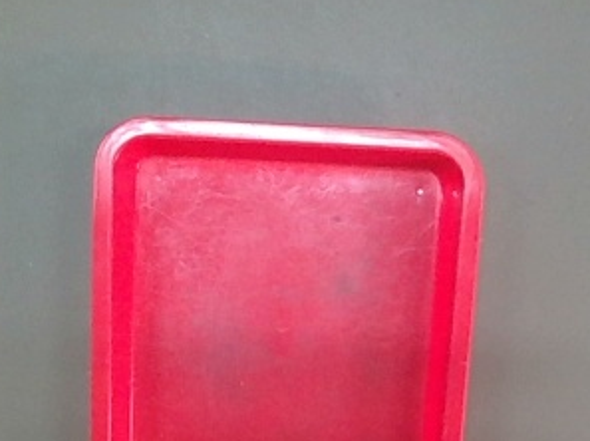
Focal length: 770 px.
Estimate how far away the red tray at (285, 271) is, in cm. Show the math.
Real size ~ 26.2 cm
Edges: (95, 347), (468, 365)
Apparent size = sqrt((468 - 95)**2 + (365 - 347)**2) = 373 px
Distance = focal length * real size / apparent size = 770 * 26.2 / 373 = 54.1 cm
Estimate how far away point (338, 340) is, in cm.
56.4
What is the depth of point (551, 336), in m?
0.564
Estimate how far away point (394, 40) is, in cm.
53.4
